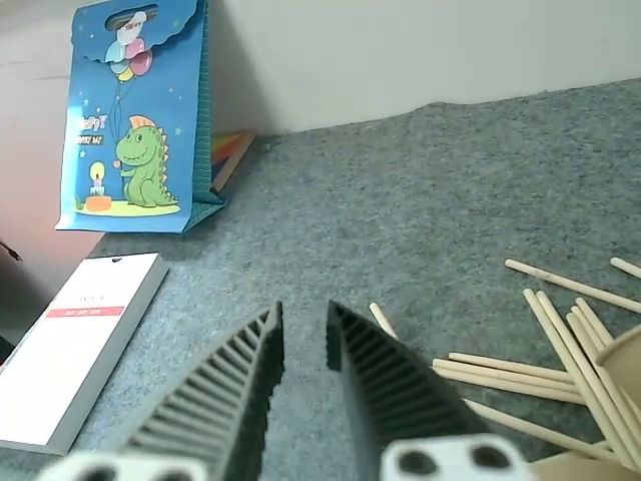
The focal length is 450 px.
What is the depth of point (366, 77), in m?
0.493
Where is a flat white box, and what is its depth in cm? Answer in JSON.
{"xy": [71, 351], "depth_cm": 38.5}
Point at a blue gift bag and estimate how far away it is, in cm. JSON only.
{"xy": [135, 115], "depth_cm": 48.6}
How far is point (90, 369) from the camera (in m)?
0.365
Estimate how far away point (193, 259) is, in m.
0.455
